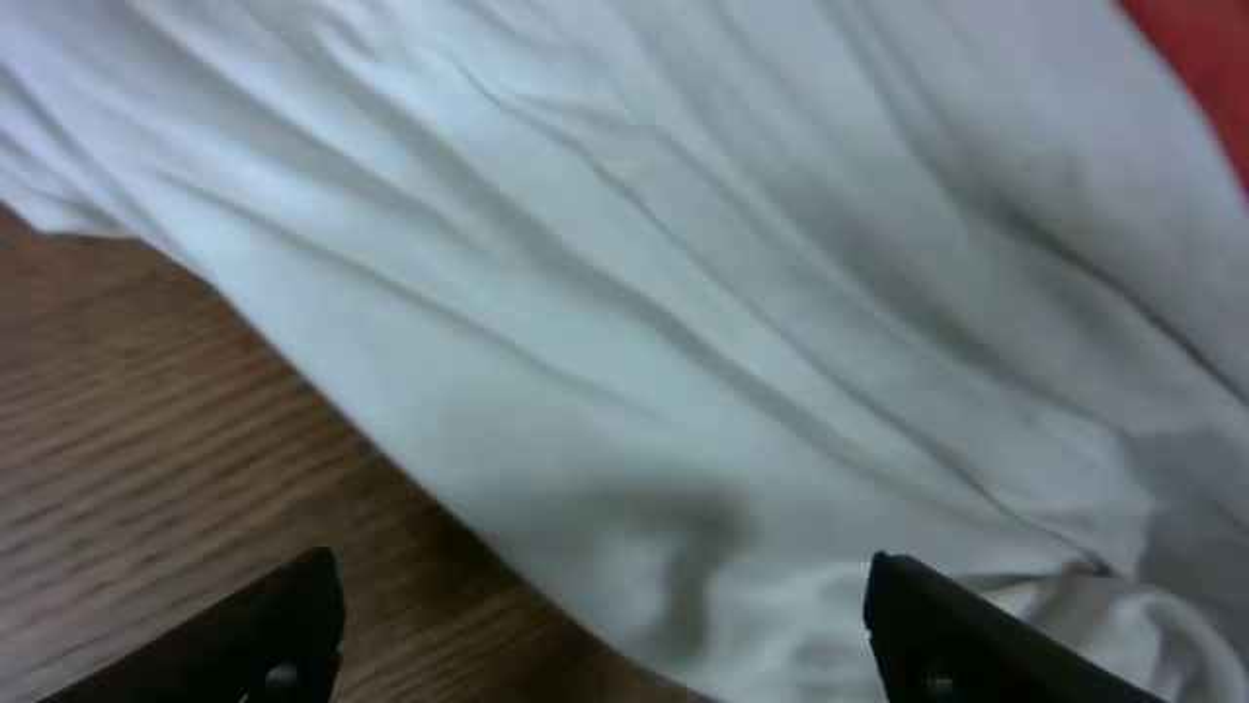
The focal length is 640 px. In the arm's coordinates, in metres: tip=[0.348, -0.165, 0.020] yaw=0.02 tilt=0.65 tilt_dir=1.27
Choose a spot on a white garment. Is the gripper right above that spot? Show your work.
White garment: at (752, 280)
Where the gripper would land: (585, 557)
Offset right in the image ≈ 0.034 m
Offset up in the image ≈ 0.056 m
Image right, in the arm's axes = (cos(yaw), sin(yaw)) = (cos(0.02), sin(0.02)) = (1.000, 0.020)
Image up, in the arm's axes = (-sin(yaw), cos(yaw)) = (-0.020, 1.000)
Move = offset right × image right + offset up × image up = 0.034 × (1.000, 0.020) + 0.056 × (-0.020, 1.000) = (0.033, 0.057) m
Target = tip + move = (0.348, -0.165) + (0.033, 0.057) = (0.381, -0.108) m
Distance to move = √(0.033² + 0.057²) = 0.066 m
Lined up (within 0.02 m)? 0.066 ≥ 0.02, so no
